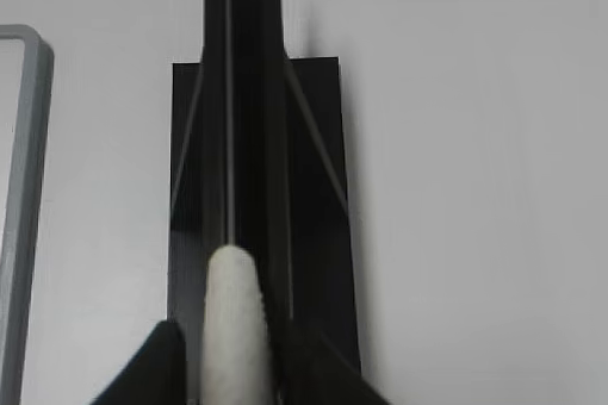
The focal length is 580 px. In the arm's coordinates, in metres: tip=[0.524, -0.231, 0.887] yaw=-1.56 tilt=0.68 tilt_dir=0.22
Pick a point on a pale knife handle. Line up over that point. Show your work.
Pale knife handle: at (240, 386)
Where the gripper would land: (238, 365)
Gap right in the image ~ 0.004 m
Gap up in the image ~ -0.004 m
Image right, in the arm's axes = (cos(yaw), sin(yaw)) = (cos(-1.56), sin(-1.56)) = (0.011, -1.000)
Image up, in the arm's axes = (-sin(yaw), cos(yaw)) = (1.000, 0.011)
Move = gap right * image right + gap up * image up = 0.004 * (0.011, -1.000) + (-0.004) * (1.000, 0.011) = (-0.004, -0.004) m
Goal = tip + move = (0.524, -0.231) + (-0.004, -0.004) = (0.520, -0.235) m
Distance to move = sqrt((-0.004)**2 + (-0.004)**2) = 0.006 m
Already lined up (within 0.02 m)? 0.006 < 0.02, so yes
